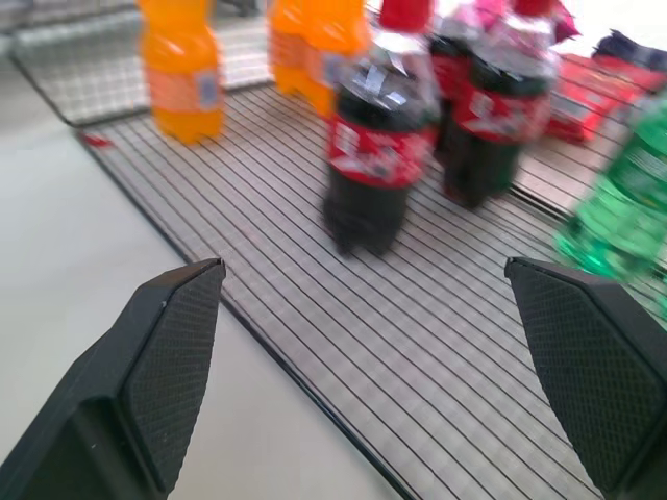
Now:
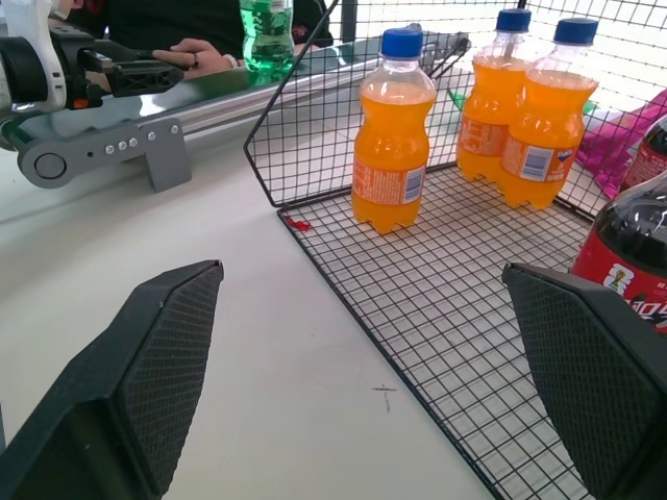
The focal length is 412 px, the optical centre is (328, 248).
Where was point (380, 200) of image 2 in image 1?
[178, 109]
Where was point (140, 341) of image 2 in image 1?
on the gripper
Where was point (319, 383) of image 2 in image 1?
[108, 288]
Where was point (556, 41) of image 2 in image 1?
out of view
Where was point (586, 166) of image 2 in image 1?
hidden
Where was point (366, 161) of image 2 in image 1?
[155, 67]
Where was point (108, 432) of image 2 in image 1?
on the gripper
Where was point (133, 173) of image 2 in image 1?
out of view
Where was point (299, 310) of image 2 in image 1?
[91, 225]
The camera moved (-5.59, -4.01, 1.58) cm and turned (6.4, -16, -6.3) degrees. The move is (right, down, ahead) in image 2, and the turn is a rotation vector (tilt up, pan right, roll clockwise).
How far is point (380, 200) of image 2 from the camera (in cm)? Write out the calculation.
In image 1: (178, 109)
Lens distortion: small
Without the rotation = (178, 109) rotated by (-6.4, 16, 6.3) degrees = (314, 156)
Parallax in x = 314 − 380 = -66 px
Pixels from centre = 314 − 328 = -14 px
Depth = (focal length × move right − pixels from centre × move ahead) / parallax = (412 × (-5.59) − (-14) × 1.58) / (-66) = (-2303.08 − (-22.12)) / (-66) = -2280.96 / (-66) = 34.6 cm
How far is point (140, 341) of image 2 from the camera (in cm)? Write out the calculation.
In image 1: it moves with the camera, so can't triangulate
Estimated depth ≈ 6.3 cm
